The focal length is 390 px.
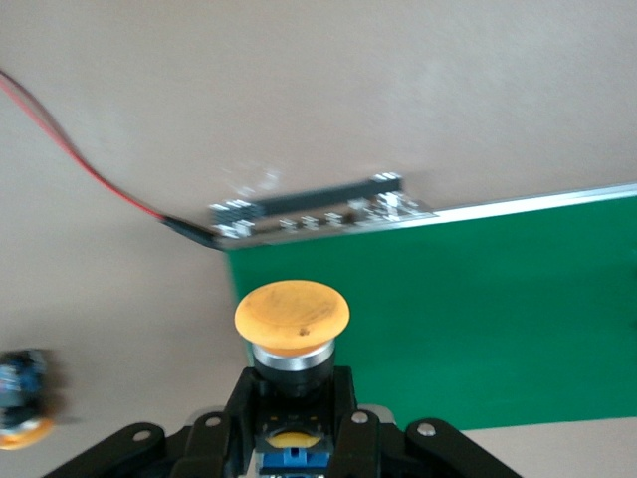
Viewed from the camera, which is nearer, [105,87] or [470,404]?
[470,404]

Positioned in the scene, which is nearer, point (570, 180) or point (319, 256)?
point (319, 256)

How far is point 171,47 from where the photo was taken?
0.274 metres

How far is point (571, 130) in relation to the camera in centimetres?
27.3

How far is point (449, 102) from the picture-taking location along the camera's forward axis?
27.3 centimetres

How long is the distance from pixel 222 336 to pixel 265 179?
140 mm

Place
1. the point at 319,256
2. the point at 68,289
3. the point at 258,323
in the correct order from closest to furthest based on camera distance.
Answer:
1. the point at 258,323
2. the point at 319,256
3. the point at 68,289

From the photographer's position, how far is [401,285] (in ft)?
0.775

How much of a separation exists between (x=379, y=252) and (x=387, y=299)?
3.1cm

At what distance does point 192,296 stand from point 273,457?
0.212 m

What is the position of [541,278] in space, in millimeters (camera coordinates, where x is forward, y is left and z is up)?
(229, -132, -21)

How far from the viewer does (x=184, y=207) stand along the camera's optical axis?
0.304 metres

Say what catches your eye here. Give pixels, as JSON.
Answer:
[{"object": "red wire", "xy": [80, 159]}]

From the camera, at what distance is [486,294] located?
0.234m

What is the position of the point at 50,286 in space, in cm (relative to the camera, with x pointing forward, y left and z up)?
(32.9, 23.4, -3.7)

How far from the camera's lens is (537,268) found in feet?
0.748

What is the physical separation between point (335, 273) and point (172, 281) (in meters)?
0.157

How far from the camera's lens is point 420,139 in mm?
281
